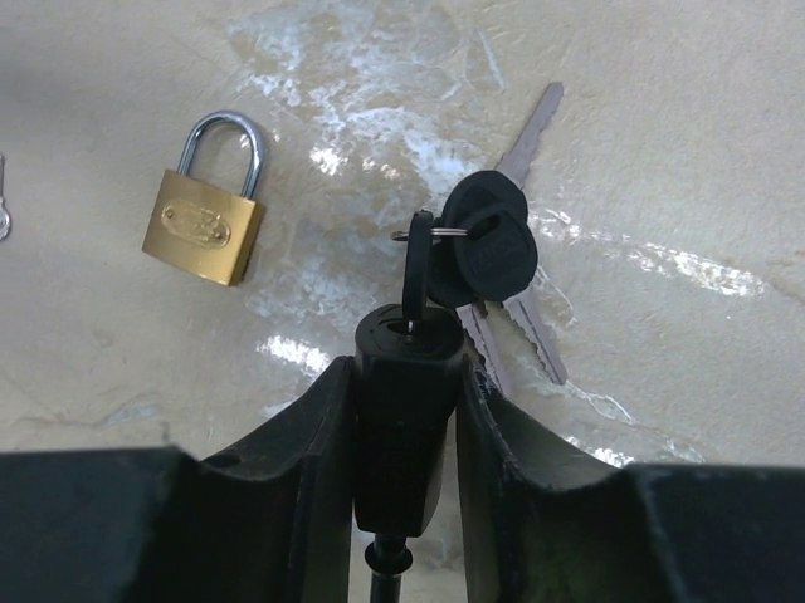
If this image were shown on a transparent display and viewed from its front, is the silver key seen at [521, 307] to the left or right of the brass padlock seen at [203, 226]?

right

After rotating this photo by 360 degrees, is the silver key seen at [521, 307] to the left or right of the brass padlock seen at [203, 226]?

right

